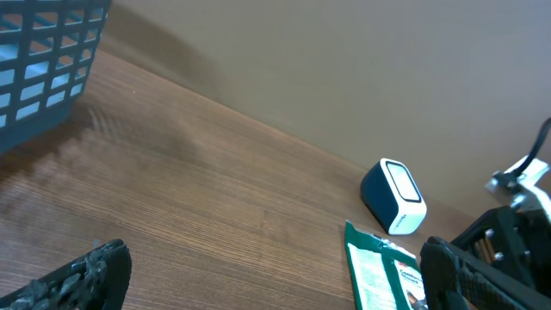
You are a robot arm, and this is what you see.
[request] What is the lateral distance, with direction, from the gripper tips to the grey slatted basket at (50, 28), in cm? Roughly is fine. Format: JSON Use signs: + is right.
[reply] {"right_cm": -18}
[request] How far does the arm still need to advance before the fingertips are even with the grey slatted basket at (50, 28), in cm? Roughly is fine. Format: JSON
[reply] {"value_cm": 18}
